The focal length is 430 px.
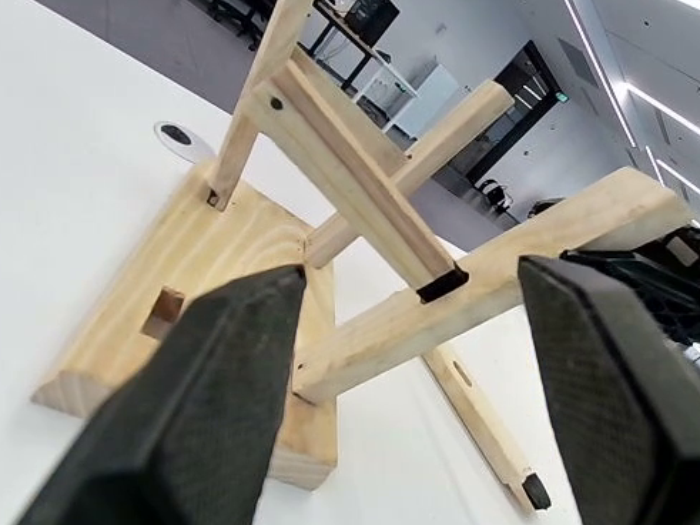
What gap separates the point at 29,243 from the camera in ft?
0.771

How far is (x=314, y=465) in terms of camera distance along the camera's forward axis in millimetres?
232

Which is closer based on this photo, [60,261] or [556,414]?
[556,414]

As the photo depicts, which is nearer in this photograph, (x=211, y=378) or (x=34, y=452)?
(x=211, y=378)

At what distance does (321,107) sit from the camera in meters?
0.178

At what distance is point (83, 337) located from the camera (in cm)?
19.9

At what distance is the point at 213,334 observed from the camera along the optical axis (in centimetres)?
6.7

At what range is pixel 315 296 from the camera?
33.8cm

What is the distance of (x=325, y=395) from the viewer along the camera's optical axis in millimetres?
247

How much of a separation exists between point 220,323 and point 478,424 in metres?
0.380

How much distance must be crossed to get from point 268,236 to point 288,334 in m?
0.266

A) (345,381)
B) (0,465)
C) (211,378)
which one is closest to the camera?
(211,378)

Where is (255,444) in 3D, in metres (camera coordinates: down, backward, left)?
(0.031, -0.077, 0.016)

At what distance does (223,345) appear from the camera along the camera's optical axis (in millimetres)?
67

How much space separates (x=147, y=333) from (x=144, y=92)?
11.71 inches

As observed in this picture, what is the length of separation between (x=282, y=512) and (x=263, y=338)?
181 mm

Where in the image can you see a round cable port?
[177,134]

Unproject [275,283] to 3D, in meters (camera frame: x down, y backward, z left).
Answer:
(0.004, -0.088, 0.015)
